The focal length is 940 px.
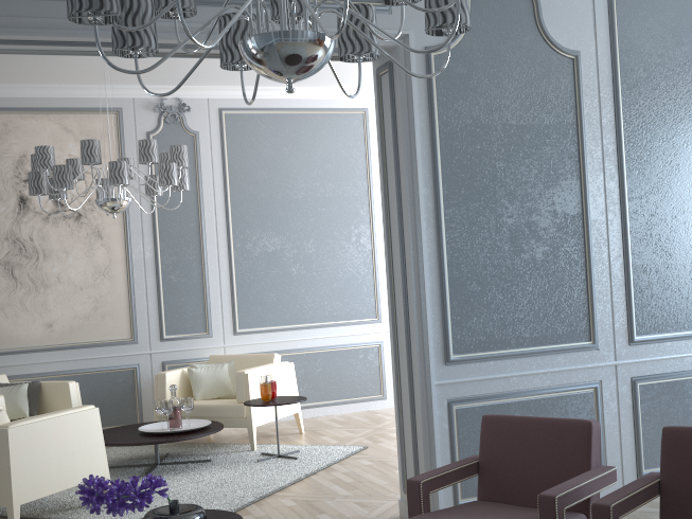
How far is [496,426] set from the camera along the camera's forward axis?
3.42m

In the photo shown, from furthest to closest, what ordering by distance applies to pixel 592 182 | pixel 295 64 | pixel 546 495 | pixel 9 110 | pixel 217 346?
pixel 217 346 > pixel 9 110 > pixel 592 182 > pixel 546 495 > pixel 295 64

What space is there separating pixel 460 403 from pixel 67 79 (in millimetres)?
4274

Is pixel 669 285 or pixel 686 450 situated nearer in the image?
pixel 686 450

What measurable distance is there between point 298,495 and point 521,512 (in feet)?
7.05

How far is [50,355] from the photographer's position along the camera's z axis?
7143 mm

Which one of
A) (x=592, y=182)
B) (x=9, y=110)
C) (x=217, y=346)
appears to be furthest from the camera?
(x=217, y=346)

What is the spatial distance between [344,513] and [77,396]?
2731 millimetres

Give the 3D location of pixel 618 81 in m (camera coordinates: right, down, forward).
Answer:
(1.33, -0.87, 4.59)

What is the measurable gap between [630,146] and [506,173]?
2.33ft

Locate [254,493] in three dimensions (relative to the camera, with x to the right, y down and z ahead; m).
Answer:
(-0.50, 1.28, 5.15)

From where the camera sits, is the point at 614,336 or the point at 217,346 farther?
the point at 217,346

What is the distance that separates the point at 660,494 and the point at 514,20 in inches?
93.9

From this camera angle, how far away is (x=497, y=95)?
4.38m

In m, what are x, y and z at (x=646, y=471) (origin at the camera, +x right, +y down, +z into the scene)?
(1.49, 1.05, 4.59)

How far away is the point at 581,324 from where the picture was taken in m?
4.49

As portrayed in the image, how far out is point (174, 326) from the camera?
24.5 ft

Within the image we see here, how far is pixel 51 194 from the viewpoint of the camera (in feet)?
19.7

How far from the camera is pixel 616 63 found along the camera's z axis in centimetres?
459

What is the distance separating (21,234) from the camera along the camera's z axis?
7.11m

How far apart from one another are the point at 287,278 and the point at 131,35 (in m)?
5.44

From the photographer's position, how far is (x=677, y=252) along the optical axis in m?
4.70

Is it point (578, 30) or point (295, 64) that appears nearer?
point (295, 64)
